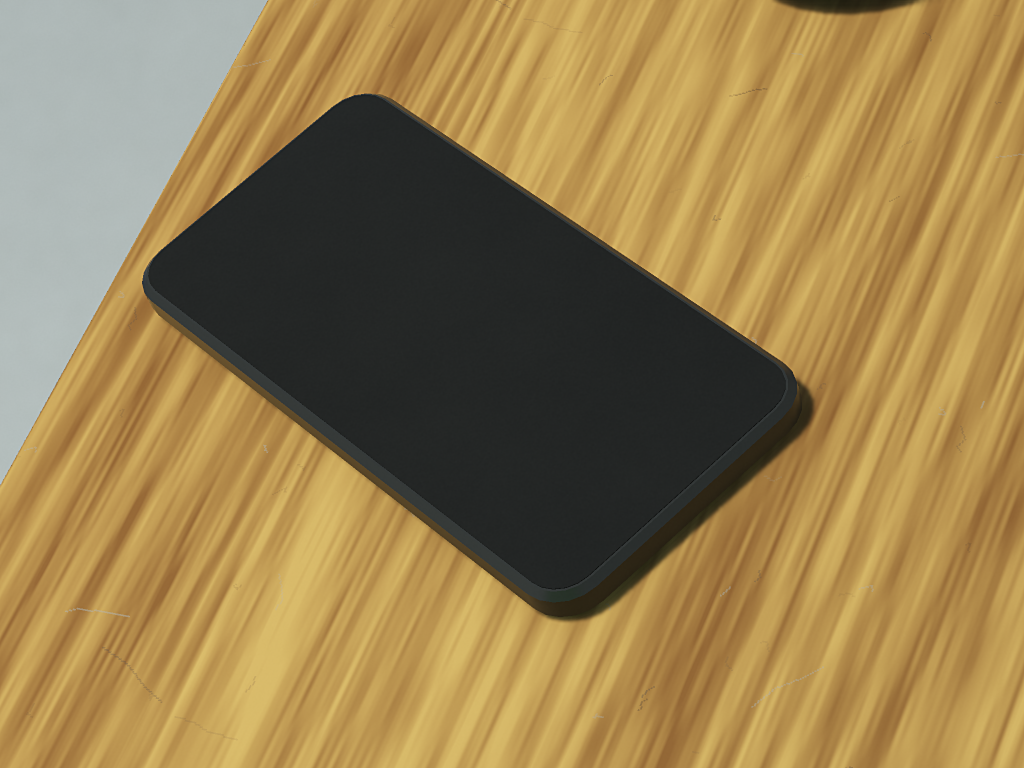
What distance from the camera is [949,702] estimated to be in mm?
686

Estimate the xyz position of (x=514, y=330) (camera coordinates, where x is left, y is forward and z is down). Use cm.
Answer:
(-0.1, 76.3, -1.1)

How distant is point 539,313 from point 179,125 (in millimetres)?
1021

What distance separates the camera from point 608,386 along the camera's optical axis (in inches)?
29.38

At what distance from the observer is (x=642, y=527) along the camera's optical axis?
28.39 inches

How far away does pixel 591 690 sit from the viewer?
71.0 centimetres

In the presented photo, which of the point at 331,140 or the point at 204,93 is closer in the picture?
the point at 331,140

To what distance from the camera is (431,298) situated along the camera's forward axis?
0.775m

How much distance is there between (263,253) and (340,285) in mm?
22

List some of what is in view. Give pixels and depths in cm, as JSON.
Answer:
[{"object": "phone", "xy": [473, 351], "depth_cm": 76.2}]

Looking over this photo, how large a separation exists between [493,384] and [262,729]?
0.285 ft

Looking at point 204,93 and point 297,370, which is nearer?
point 297,370

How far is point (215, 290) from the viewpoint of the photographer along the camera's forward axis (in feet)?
2.604

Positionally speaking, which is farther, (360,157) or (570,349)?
(360,157)

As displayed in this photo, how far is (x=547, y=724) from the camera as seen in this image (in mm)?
708

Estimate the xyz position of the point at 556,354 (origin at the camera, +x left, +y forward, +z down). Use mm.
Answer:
(-9, 755, -6)

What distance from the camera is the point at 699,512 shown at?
28.65 inches

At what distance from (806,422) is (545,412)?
0.174ft
